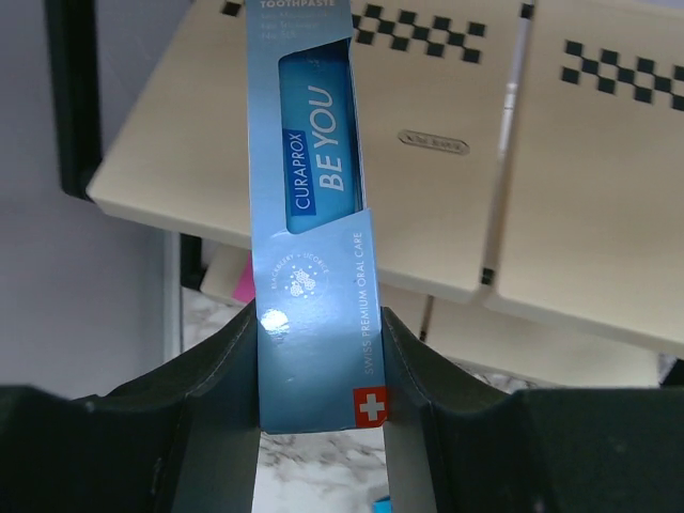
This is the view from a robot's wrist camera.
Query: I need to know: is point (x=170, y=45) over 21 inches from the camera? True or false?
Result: False.
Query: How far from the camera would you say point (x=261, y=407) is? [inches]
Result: 4.6 inches.
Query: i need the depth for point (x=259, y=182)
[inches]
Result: 5.2 inches.
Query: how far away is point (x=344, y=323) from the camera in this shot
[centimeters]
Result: 12.2 centimeters.
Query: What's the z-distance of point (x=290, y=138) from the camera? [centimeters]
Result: 13.8 centimeters.
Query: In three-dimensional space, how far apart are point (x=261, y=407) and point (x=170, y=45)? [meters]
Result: 0.269 meters.
